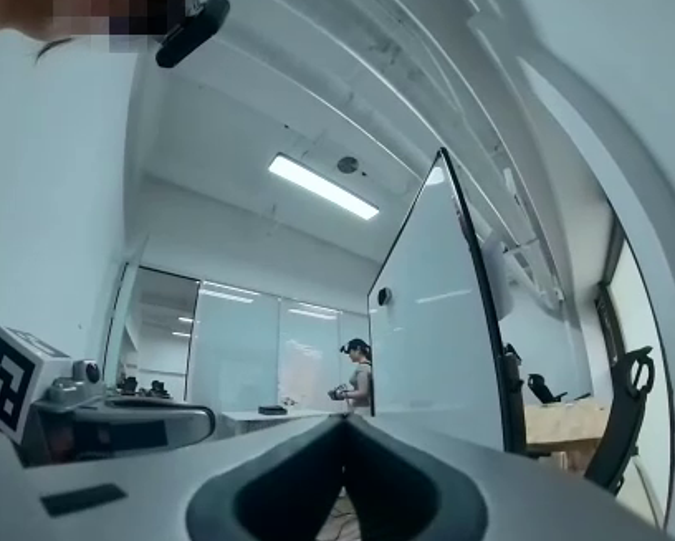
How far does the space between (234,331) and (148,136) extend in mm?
2410

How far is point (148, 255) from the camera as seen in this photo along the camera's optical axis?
2.600m

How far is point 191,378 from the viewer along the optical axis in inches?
95.69

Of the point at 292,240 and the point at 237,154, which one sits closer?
the point at 237,154

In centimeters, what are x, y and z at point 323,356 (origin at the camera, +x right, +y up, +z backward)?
(-21.4, -128.4, -358.0)

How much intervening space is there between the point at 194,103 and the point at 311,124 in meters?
1.141

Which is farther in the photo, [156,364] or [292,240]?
[292,240]

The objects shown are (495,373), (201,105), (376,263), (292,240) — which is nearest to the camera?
(495,373)

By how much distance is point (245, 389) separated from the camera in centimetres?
272.7

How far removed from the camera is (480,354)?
0.463 meters

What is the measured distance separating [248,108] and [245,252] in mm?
1849

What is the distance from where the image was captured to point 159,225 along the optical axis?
275.5 cm

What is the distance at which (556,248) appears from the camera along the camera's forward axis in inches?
66.92

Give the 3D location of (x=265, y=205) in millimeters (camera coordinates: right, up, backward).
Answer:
(-996, 904, -3377)

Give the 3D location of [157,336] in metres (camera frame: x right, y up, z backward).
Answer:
(-2.131, -0.746, -2.526)

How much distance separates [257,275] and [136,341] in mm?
1742

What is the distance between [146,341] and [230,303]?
44.52 inches

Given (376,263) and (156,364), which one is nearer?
(156,364)

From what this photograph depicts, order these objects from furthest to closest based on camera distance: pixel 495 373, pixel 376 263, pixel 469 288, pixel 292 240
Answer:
1. pixel 376 263
2. pixel 292 240
3. pixel 469 288
4. pixel 495 373

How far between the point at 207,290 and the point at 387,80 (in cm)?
297.2

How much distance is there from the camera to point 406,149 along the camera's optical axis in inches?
39.64

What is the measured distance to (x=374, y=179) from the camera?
2925 mm

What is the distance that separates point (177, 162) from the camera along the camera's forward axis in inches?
100.93
